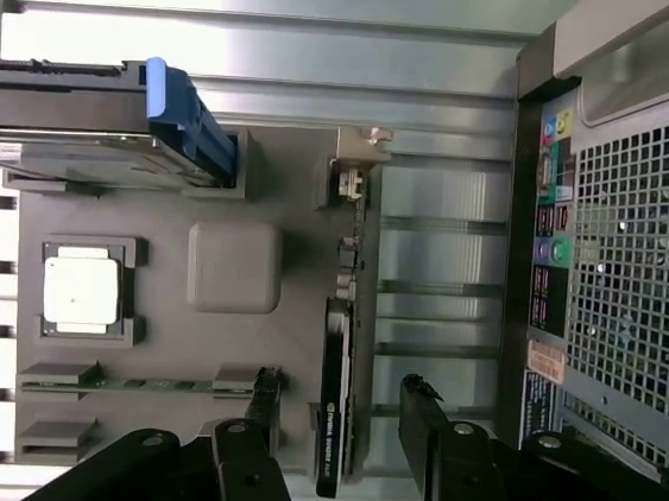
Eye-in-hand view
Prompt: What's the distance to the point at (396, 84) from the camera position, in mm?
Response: 292 mm

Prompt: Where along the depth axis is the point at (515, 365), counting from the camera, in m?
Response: 0.288 m

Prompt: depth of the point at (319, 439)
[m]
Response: 0.223 m

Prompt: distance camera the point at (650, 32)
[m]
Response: 0.197 m

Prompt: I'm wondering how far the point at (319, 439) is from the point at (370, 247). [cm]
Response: 11.5 cm

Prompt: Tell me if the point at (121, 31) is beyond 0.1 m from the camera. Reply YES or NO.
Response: YES

